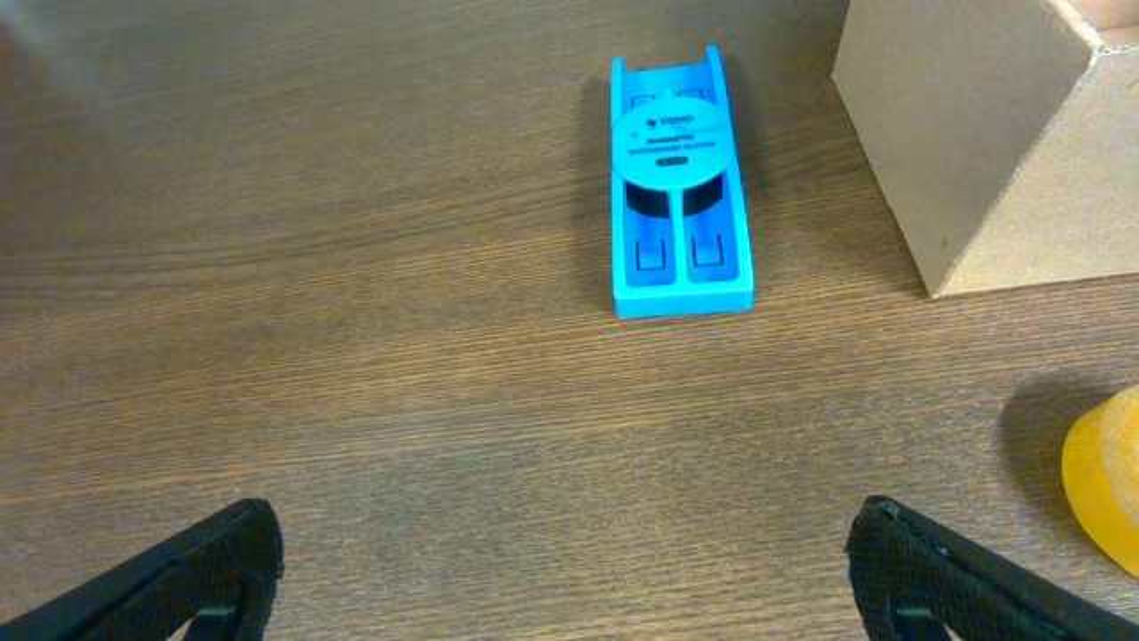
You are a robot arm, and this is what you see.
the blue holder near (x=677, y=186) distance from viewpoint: 23cm
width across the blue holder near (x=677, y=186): 5cm
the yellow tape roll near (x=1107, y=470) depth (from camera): 16cm
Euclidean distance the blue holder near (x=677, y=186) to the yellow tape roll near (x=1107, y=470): 16cm
